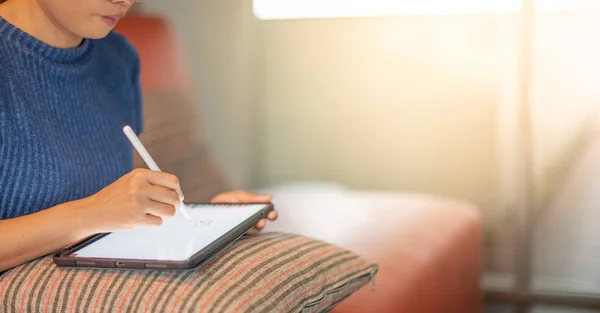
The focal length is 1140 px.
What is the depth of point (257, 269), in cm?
147.2
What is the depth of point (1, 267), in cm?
150.3
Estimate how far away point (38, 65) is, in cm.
168.0
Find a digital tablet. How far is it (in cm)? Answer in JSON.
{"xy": [167, 239], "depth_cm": 153.5}
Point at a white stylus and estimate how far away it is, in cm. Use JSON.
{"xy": [149, 160], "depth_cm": 152.4}
